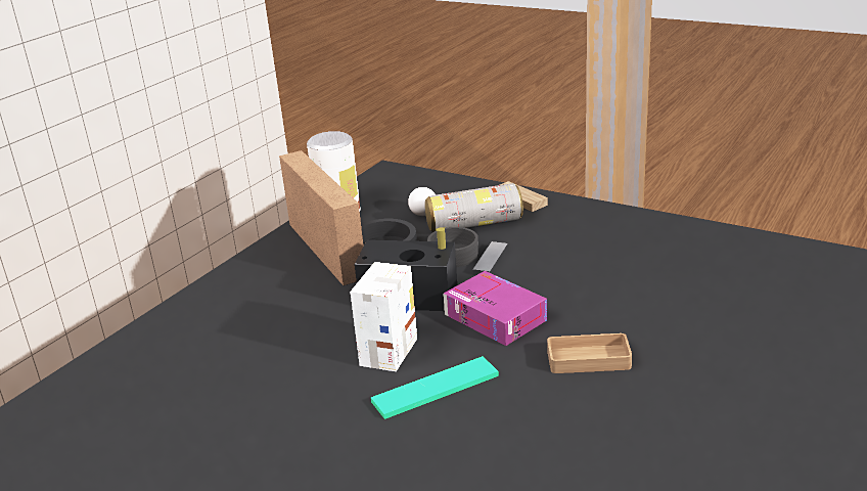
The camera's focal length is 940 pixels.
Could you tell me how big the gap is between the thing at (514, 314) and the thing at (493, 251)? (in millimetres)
37
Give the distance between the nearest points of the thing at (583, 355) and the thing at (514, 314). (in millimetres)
41
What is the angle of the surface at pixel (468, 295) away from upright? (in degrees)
90
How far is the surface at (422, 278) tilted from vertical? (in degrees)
0
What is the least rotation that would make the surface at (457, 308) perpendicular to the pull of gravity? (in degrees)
90
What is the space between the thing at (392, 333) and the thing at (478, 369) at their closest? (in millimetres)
35
